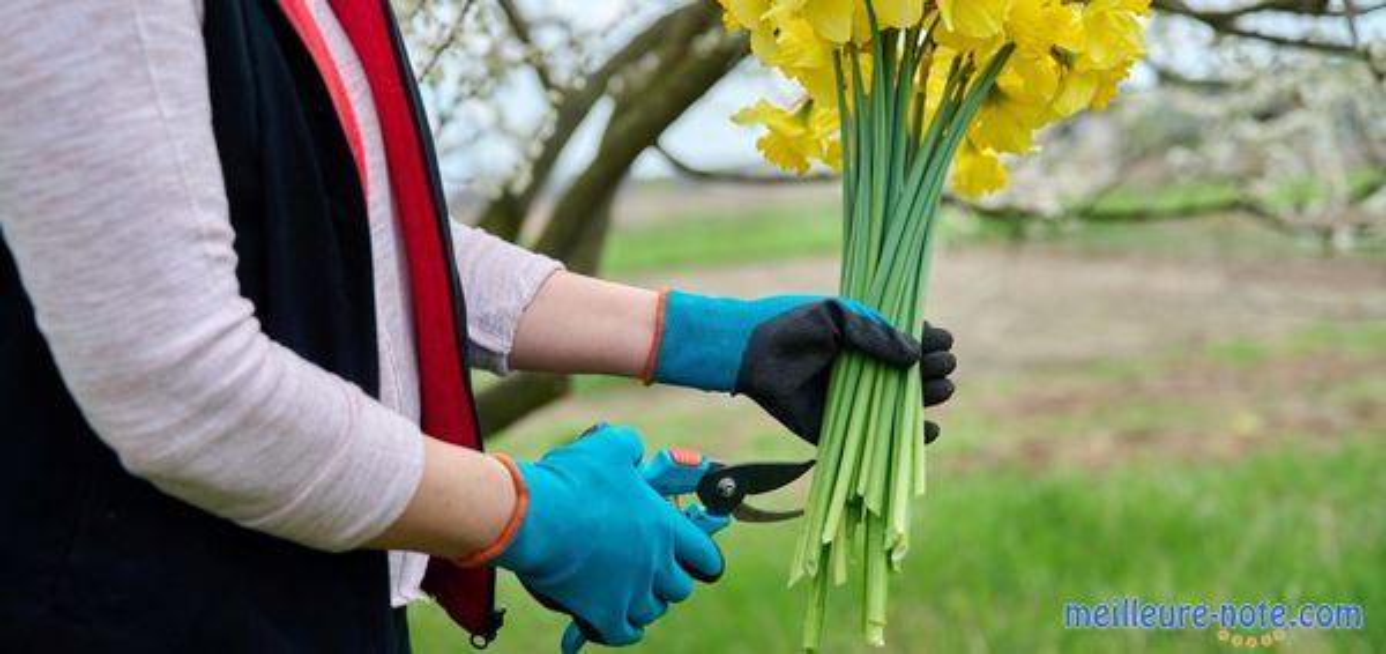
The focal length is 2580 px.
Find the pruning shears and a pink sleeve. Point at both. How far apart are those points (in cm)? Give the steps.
Pruning shears: pixel (719, 486), depth ≈ 169.7 cm
Pink sleeve: pixel (495, 290), depth ≈ 168.5 cm
Difference in the image plane ≈ 19.5 cm
Depth difference = 169.7 - 168.5 = 1.2 cm
Distance = √(difference in the image plane² + depth difference²) = √(19.5² + 1.2²) = 19.5 cm
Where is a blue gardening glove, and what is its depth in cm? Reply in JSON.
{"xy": [788, 352], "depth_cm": 167.3}
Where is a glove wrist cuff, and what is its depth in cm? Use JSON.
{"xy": [509, 523], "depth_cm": 146.5}
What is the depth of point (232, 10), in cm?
137.5
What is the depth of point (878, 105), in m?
1.666
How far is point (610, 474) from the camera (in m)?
1.531
